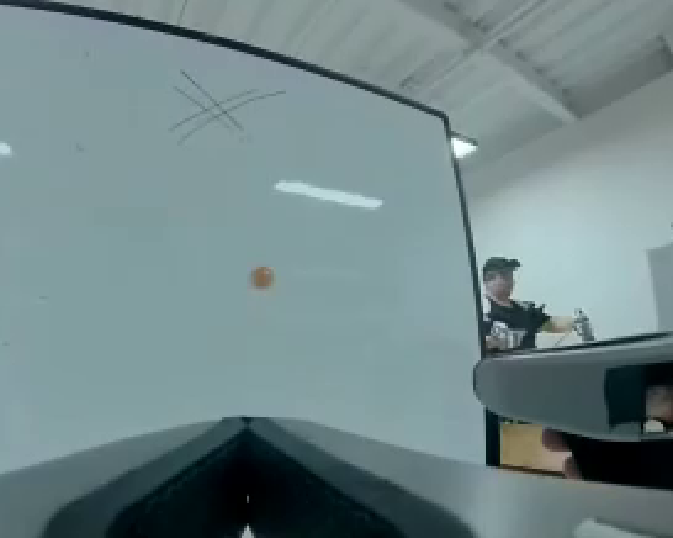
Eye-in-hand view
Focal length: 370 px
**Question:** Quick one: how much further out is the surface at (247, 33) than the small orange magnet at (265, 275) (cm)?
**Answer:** 157.8 cm.

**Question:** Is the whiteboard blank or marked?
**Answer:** The whiteboard is marked with a few thin dark lines.

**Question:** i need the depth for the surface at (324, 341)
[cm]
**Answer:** 57.7 cm.

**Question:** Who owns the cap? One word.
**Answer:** Can't tell; the photo doesn't show who owns it.

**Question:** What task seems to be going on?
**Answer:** Possibly wiping or handling something at a whiteboard

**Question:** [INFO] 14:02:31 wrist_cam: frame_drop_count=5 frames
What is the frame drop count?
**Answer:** 5 frames

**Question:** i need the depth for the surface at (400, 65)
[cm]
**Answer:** 265.0 cm.

